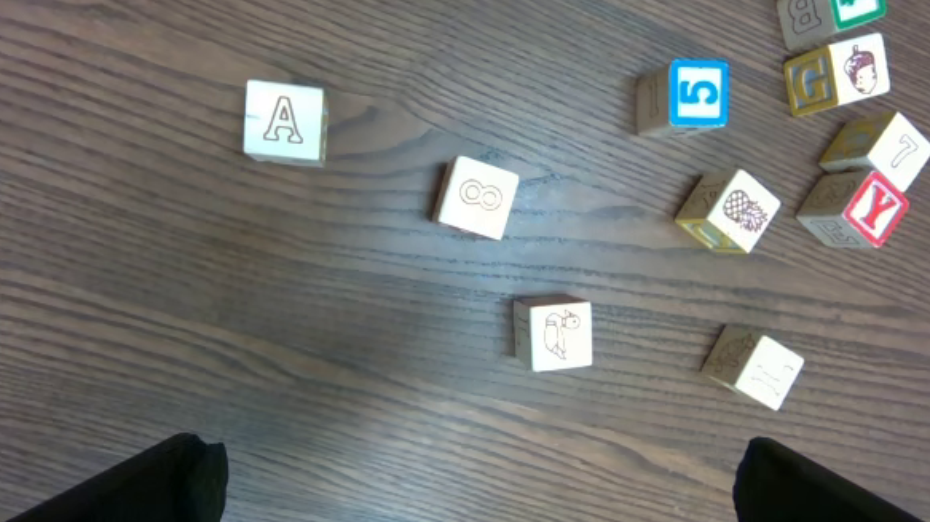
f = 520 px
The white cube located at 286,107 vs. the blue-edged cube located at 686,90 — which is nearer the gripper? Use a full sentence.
In the comparison of the white cube located at 286,107 and the blue-edged cube located at 686,90, the gripper's nearest is the white cube.
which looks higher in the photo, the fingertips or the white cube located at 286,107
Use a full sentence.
The white cube located at 286,107 is higher in the photo.
